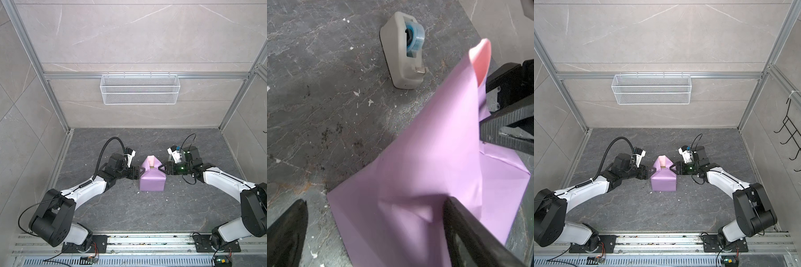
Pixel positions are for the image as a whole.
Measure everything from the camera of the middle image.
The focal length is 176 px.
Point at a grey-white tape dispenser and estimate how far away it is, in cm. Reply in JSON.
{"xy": [403, 50], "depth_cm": 28.9}
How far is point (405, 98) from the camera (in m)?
0.305
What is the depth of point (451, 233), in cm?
7.8
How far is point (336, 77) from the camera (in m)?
0.251
